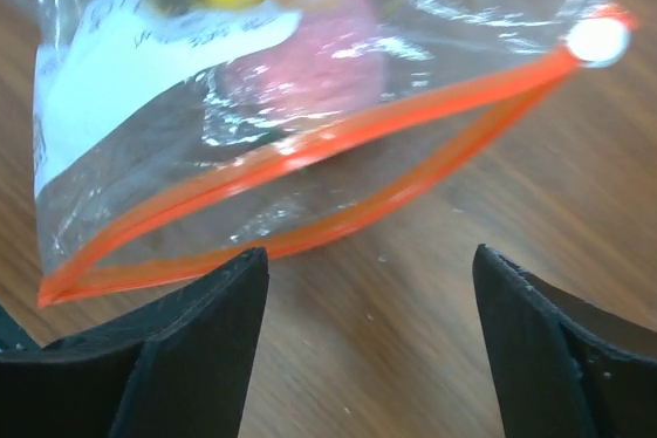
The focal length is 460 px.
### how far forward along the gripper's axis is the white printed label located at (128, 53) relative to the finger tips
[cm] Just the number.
6.7

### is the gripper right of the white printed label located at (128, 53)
yes

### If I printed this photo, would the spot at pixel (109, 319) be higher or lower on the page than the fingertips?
lower

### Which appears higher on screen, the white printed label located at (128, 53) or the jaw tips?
the white printed label located at (128, 53)

